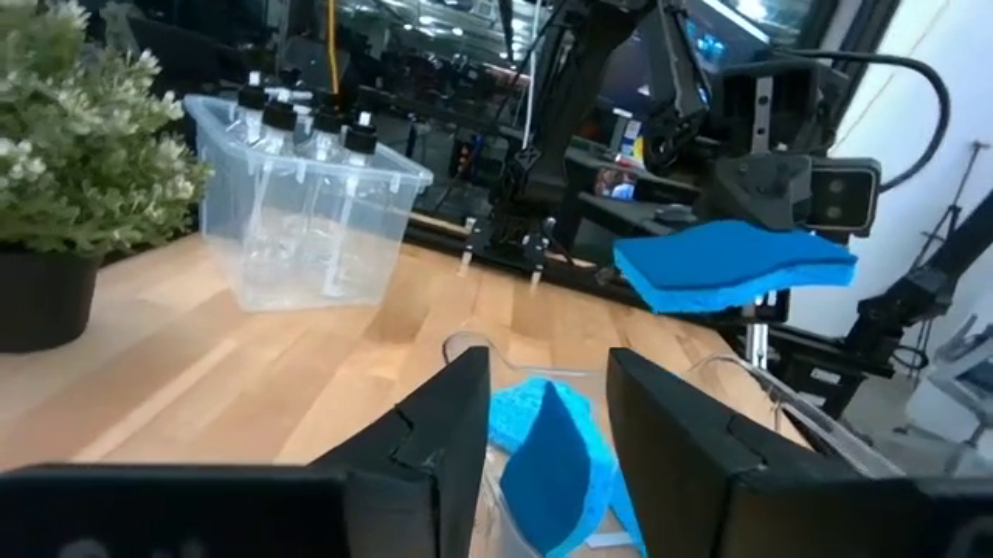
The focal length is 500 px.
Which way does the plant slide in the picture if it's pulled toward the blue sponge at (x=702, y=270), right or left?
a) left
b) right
b) right
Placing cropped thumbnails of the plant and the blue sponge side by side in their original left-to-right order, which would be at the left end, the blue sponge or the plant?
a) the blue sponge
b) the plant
b) the plant
